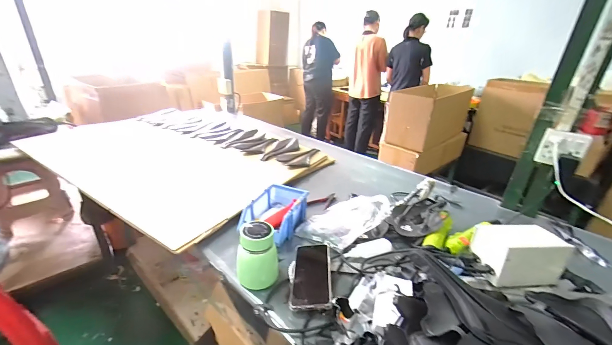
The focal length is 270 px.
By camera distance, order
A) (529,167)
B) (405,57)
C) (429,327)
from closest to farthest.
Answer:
(429,327)
(529,167)
(405,57)

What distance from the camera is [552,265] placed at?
1.799 ft

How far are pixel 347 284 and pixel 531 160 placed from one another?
642 millimetres

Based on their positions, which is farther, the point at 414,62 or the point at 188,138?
the point at 414,62

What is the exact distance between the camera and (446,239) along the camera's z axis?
671mm

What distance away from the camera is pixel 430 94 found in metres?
2.637

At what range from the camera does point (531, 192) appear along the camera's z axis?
79.4 cm

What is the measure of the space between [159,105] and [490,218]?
7.293 ft

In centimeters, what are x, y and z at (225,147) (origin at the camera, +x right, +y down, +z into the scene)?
(-35.2, -10.7, 119.9)

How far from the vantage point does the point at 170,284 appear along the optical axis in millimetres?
1368

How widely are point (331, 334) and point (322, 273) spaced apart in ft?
0.377

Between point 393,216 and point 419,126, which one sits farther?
point 419,126

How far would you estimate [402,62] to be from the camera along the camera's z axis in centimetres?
257.3

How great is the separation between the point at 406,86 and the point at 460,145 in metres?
0.788

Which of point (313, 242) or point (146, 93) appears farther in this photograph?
point (146, 93)

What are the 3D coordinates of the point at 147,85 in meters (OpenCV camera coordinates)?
(-1.159, -0.634, 2.004)

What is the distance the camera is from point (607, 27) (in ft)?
2.070

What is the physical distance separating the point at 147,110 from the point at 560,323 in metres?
2.409

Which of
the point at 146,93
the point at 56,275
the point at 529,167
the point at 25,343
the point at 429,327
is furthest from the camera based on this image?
the point at 146,93

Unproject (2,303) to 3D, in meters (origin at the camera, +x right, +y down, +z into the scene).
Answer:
(-1.138, 0.492, 1.029)

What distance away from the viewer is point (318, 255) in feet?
1.992

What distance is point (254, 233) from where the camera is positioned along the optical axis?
51.8cm

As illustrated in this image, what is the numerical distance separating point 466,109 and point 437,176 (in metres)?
0.620
